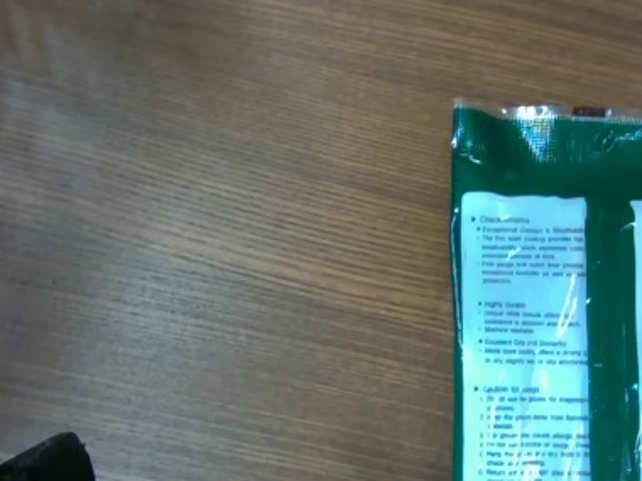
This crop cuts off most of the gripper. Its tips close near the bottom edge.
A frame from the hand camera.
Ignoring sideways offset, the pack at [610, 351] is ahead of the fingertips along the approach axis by 114 millimeters.
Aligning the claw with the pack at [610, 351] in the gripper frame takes 95 millimeters to the right and 56 millimeters down.
